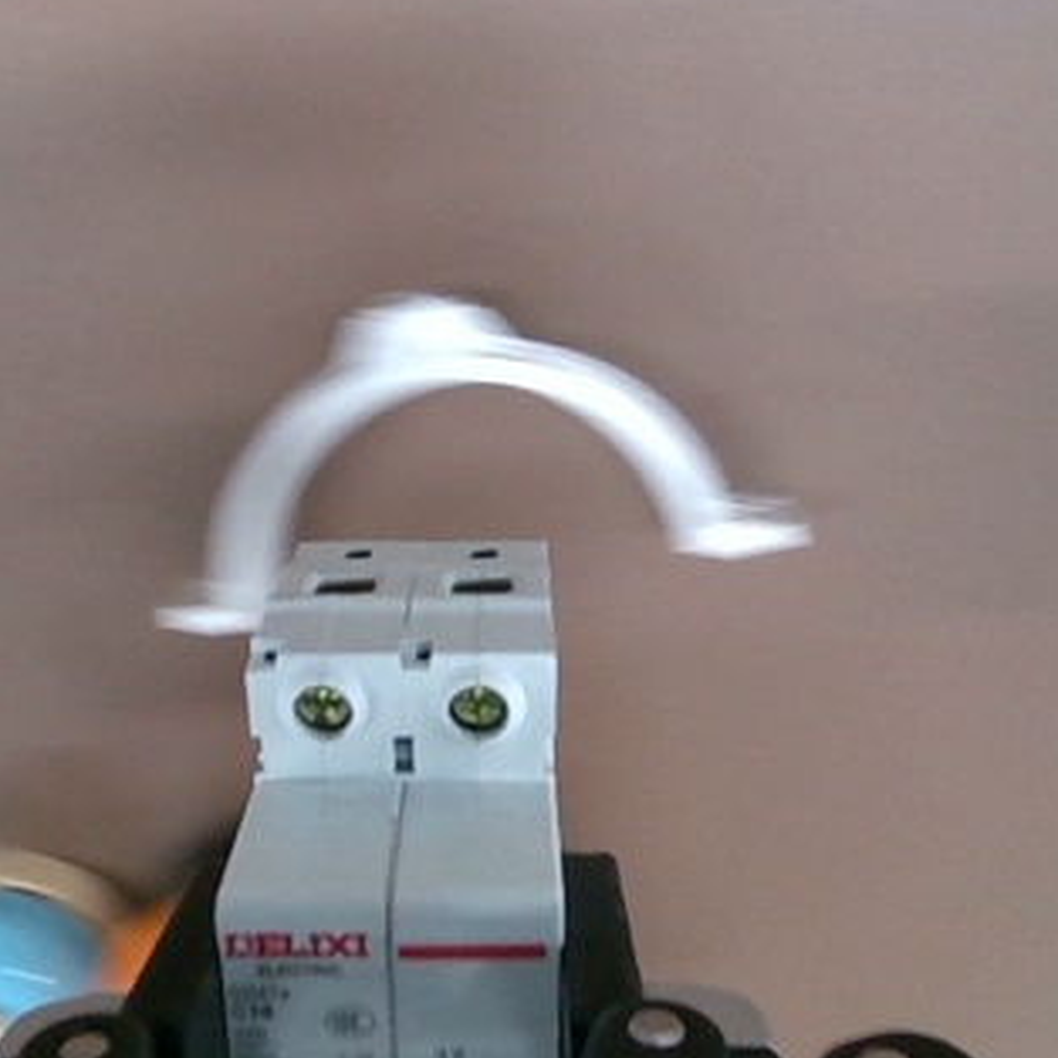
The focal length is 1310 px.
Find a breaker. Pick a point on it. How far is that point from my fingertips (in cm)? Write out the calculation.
Where the fingertips would meet: at (402, 924), depth ≈ 16.4 cm
Breaker: at (400, 890), depth ≈ 13.5 cm
Forward = object depth − fingertip depth = 13.5 − 16.4 = -2.9 cm
Right of the fingertips ≈ 0.2 cm
Down from the fingertips ≈ -1.4 cm
Straight-line distance = √(forward² + right² + down²) = √((-2.9)² + 0.2² + (-1.4)²) = 3.2 cm
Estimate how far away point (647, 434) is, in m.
0.31
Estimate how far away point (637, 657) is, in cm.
34.6
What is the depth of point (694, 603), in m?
0.34
